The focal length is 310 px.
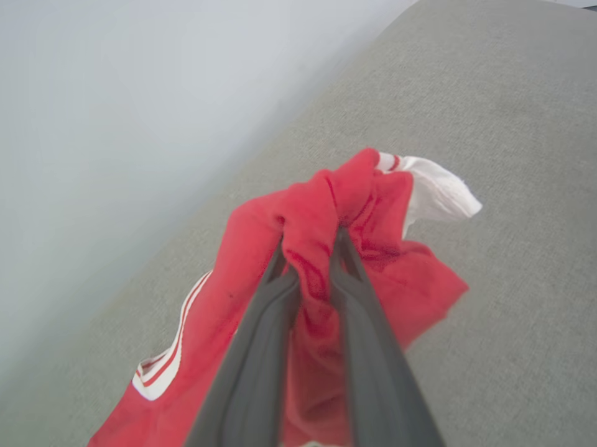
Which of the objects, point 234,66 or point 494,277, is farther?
point 234,66

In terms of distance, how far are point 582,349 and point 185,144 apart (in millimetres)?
502

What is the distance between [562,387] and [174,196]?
50.9 cm

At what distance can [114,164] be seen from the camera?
0.403 meters

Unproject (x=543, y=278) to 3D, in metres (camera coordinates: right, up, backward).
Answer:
(0.196, -0.045, -0.225)

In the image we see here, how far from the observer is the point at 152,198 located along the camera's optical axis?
0.468m

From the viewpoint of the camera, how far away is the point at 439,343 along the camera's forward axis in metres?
0.222

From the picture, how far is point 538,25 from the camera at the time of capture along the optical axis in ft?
1.243

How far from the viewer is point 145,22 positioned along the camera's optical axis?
34.3 cm

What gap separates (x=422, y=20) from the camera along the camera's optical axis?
0.447 meters

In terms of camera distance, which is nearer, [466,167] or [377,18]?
[466,167]

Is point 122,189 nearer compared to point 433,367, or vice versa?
point 433,367

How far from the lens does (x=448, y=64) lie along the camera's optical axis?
1.219ft

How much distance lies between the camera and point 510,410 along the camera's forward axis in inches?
7.61

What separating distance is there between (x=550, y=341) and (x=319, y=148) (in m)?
0.279

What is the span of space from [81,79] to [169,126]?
0.114m

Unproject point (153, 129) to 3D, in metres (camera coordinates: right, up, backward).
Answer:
(-0.193, 0.126, -0.415)
